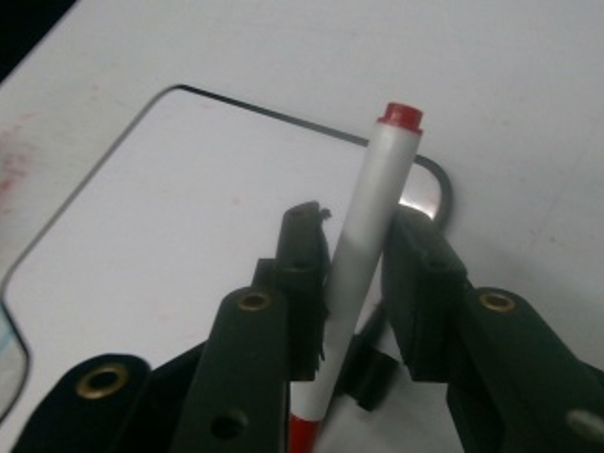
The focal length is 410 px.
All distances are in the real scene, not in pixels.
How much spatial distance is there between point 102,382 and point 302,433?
57 mm

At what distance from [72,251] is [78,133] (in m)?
0.110

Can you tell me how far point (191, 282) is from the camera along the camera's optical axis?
172 mm

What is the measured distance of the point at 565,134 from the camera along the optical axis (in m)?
0.130

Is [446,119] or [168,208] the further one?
[168,208]

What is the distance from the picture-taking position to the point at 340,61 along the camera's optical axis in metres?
0.198

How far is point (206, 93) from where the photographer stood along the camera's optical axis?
236 millimetres

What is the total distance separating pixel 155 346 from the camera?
0.165 meters

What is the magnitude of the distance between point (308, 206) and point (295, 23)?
161 mm

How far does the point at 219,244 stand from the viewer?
17.5cm

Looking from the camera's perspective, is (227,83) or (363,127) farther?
(227,83)

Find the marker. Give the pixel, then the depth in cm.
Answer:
[369, 234], 9.1 cm

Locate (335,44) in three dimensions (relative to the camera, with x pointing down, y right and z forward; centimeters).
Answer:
(-9.2, 1.7, 20.6)

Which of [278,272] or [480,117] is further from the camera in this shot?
[480,117]

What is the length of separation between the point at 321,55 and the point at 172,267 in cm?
12.6

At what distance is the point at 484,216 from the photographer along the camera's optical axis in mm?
130

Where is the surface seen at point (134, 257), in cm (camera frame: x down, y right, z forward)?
(1.5, -7.8, 19.6)

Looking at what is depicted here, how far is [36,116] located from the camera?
338mm
